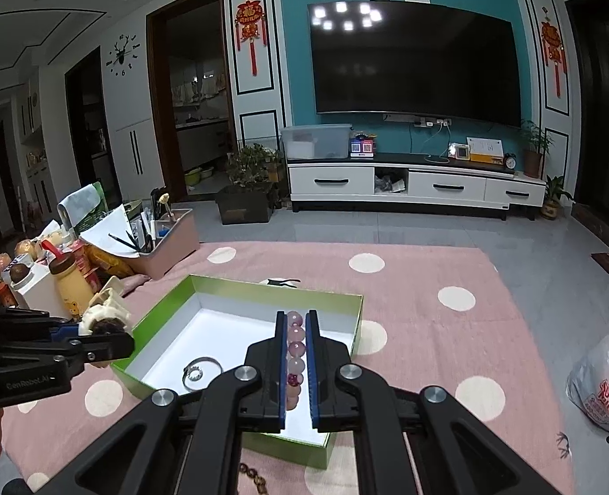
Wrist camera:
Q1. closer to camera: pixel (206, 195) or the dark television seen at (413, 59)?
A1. the dark television seen at (413, 59)

